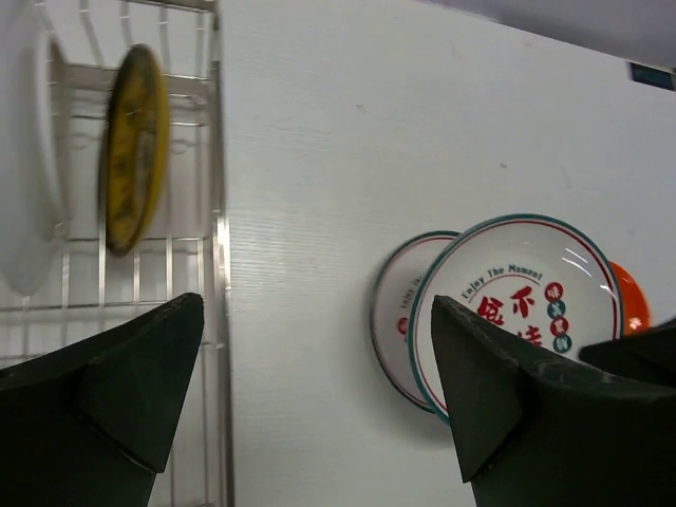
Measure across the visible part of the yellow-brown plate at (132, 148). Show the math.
Real span ≈ 14.6 cm
Edges: (119, 256), (149, 48)
Span in the image = √((149 − 119)² + (256 − 48)²) = 210 px
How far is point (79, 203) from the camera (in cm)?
36.3
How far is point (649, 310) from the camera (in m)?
0.580
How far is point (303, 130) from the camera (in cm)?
45.6
